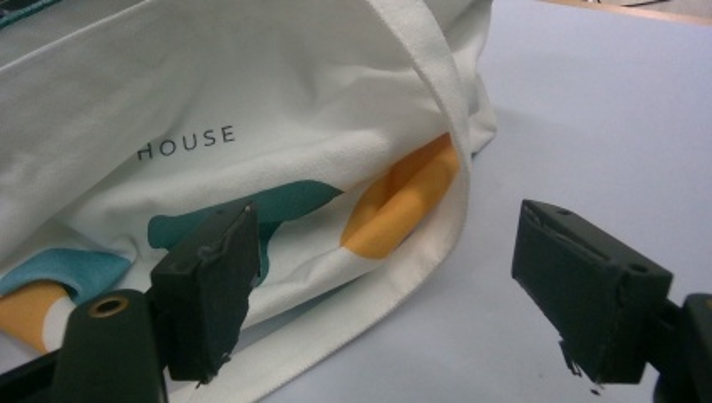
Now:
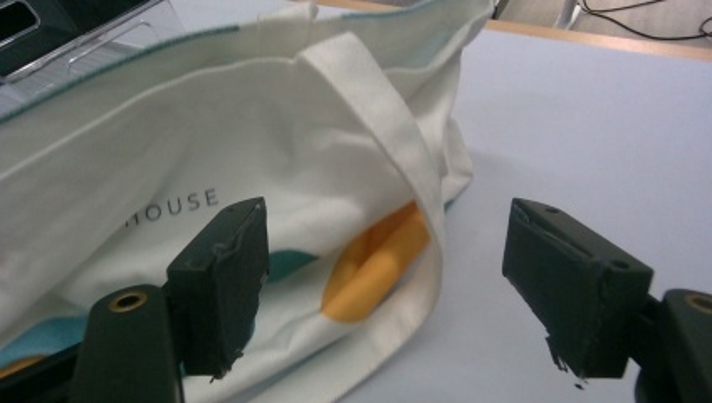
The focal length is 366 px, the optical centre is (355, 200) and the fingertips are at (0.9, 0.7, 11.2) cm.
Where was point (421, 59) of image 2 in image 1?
out of view
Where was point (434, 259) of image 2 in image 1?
[459, 200]
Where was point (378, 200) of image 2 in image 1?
[406, 135]
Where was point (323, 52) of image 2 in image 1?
out of view
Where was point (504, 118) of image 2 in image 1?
[529, 78]
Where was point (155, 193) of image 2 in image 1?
[169, 128]
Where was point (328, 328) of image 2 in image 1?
[351, 262]
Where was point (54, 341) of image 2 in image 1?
[63, 268]
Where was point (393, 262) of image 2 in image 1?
[419, 200]
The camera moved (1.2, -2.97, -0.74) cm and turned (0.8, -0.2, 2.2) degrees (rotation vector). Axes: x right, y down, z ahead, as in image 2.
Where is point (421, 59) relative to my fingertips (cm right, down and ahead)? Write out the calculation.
In image 1: out of view, so can't triangulate
Depth by eye ≈ 20.0 cm
Right of the camera = (x - centre x) × depth / focal length = (421 - 355) × 20.0 / 366 = 3.6 cm
Down from the camera = (y - centre y) × depth / focal length = (59 - 200) × 20.0 / 366 = -7.7 cm
From the fingertips = (right, down, depth) - fingertips = (3.6, -7.7, 20.0) - (0.9, 0.7, 11.2) = (2.7, -8.4, 8.8) cm
Between the fingers? no
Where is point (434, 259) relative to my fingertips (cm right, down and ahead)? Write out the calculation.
In image 1: (459, 200)
Lens distortion: small
Without the rotation = (459, 200) rotated by (-0.8, 0.2, -2.2) degrees = (460, 201)
Shift in y = 201 - 259 = -58 px
Pixels from centre = 201 - 200 = 1 px
Depth = (focal length × move down - pixels from centre × move ahead) / shift = (366 × (-2.97) - 1 × (-0.74)) / (-58) = (-1087.02 - (-0.74)) / (-58) = -1086.28 / (-58) = 18.7 cm
Right of the camera = (x - centre x) × depth / focal length = (434 - 355) × 18.7 / 366 = 4.0 cm
Down from the camera = (y - centre y) × depth / focal length = (259 - 200) × 18.7 / 366 = 3.0 cm
From the fingertips = (right, down, depth) - fingertips = (4.0, 3.0, 18.7) - (0.9, 0.7, 11.2) = (3.1, 2.3, 7.5) cm
Between the fingers? no
